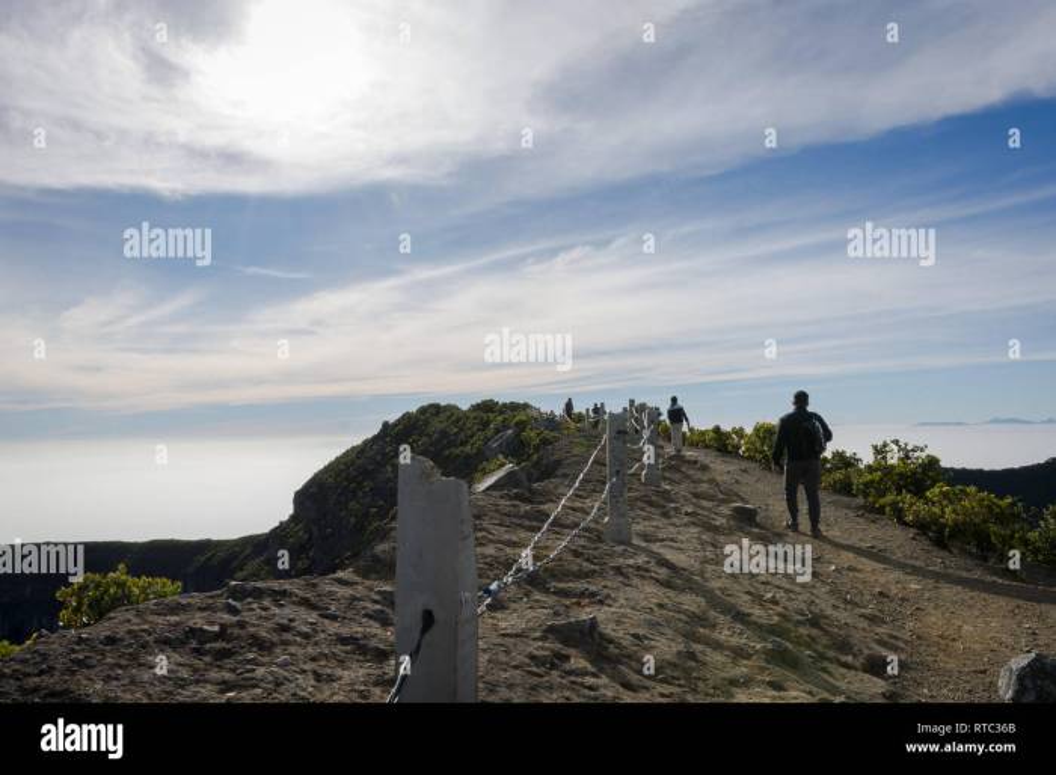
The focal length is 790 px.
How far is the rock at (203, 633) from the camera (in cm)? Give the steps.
Opposite edges: (185, 635), (226, 632)
Actual size ≈ 26.9 cm
Size in the image = √((226 − 185)² + (635 − 632)²) = 41 px
Depth = focal length × actual size / size in the image = 790 × 26.9 / 41 = 518.3 cm
